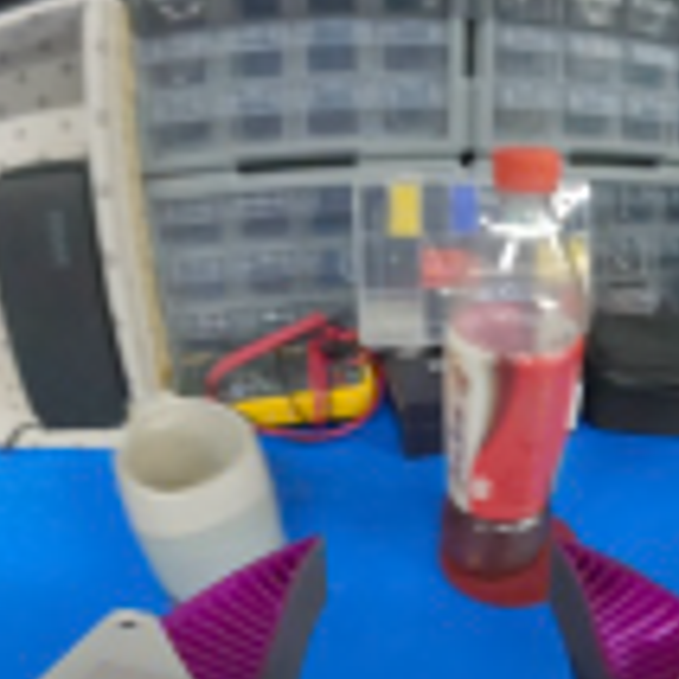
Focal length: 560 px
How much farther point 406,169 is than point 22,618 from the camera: 15.3 cm.
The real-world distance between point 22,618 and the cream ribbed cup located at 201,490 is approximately 18.5 cm.
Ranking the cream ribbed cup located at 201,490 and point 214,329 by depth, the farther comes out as point 214,329.
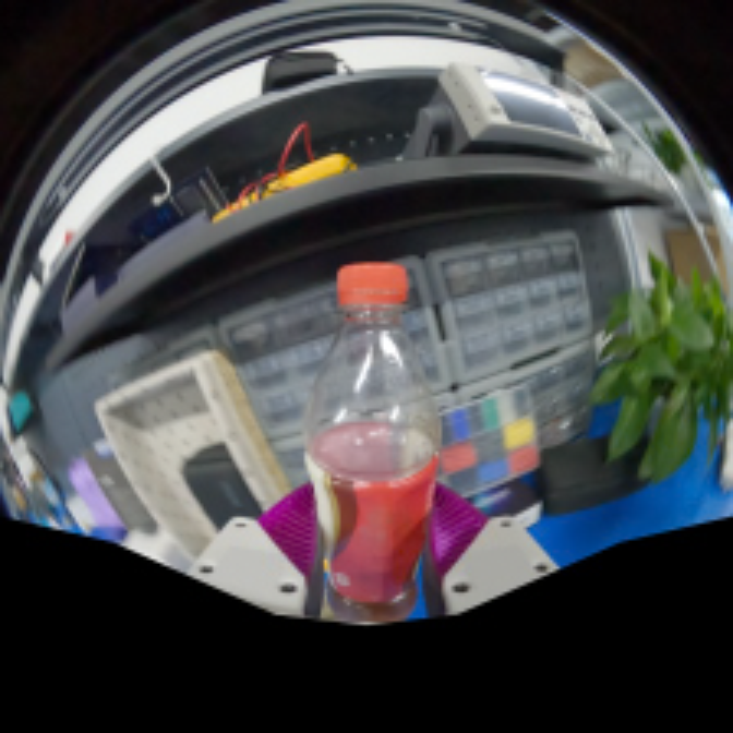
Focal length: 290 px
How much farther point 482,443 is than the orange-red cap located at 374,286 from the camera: 25.6 cm.
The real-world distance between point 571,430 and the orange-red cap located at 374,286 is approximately 52.1 cm.
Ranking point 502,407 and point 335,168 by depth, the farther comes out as point 502,407.
